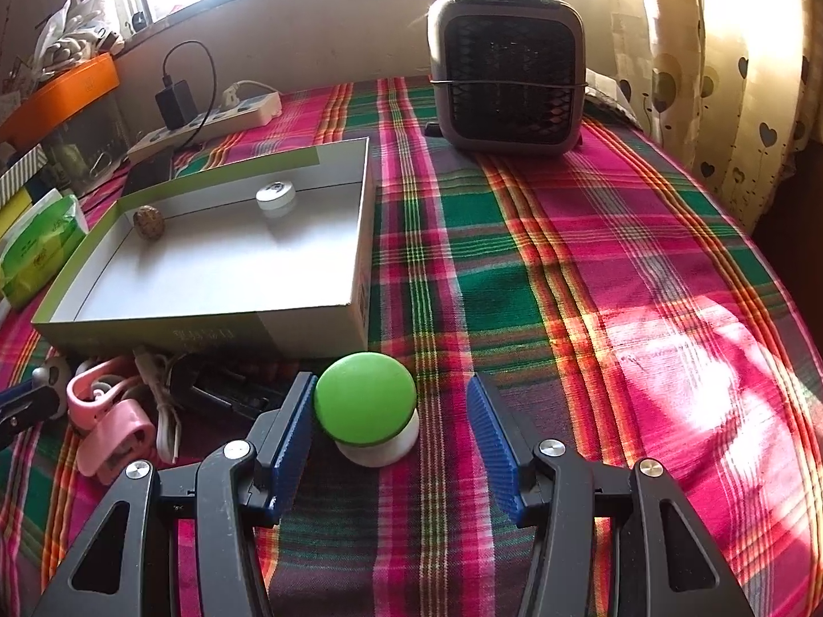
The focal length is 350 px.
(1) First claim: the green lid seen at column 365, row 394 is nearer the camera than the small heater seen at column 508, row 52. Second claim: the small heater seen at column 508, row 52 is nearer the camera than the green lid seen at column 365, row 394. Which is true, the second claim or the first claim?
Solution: the first claim
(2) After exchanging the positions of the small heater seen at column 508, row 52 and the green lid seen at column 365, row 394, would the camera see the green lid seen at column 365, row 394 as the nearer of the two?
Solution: no
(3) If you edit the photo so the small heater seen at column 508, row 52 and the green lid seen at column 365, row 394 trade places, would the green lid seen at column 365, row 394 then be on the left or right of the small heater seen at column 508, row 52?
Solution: right
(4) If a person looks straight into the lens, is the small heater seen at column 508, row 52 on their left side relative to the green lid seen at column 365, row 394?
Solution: yes
